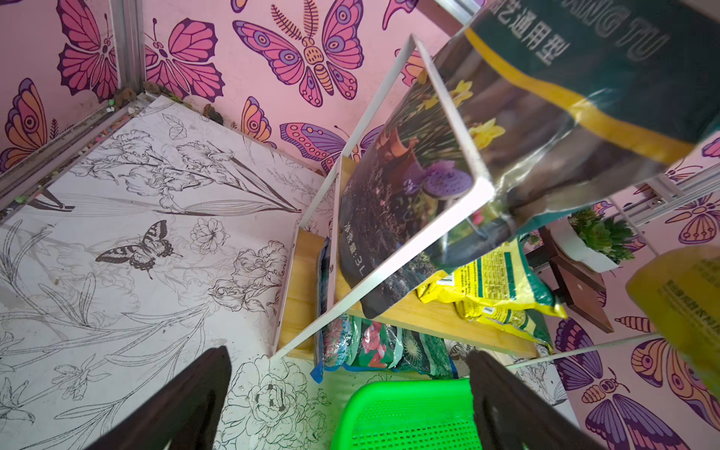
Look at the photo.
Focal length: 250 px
From the yellow bag seen at (496, 282), the jaws are off to the left as seen in the photo.
Vertical direction in the photo, the glossy flower-printed soil bag seen at (583, 86) to the yellow bag seen at (496, 282): down.
Relative to the glossy flower-printed soil bag seen at (583, 86), the gripper is on the left.
Answer: to be horizontally centred in the photo, the white frame bar seen at (481, 192) moves left.
